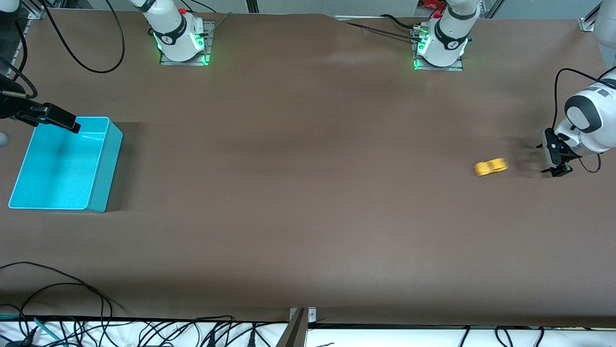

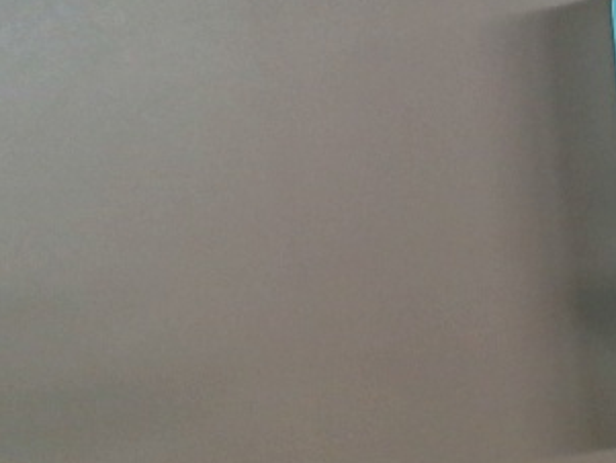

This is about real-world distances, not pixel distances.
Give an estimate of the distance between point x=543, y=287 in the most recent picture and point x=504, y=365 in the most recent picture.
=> approximately 6.7 cm
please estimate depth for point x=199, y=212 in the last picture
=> approximately 59.7 cm
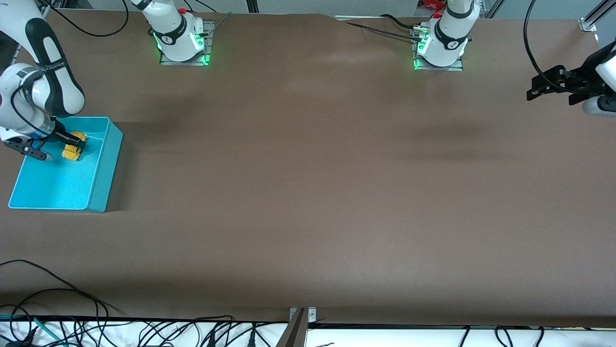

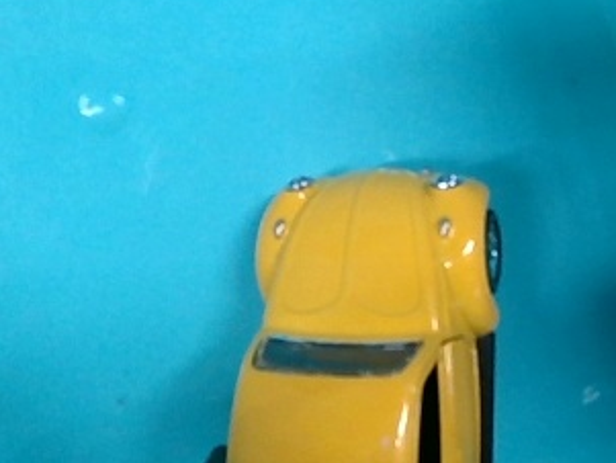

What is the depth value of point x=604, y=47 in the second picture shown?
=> approximately 52.7 cm
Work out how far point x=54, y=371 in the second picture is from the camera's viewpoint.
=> approximately 64.2 cm
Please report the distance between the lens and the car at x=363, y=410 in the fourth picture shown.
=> approximately 12.6 cm
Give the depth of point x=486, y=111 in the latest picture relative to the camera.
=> approximately 17.8 cm
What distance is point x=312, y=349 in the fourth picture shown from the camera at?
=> approximately 13.7 cm
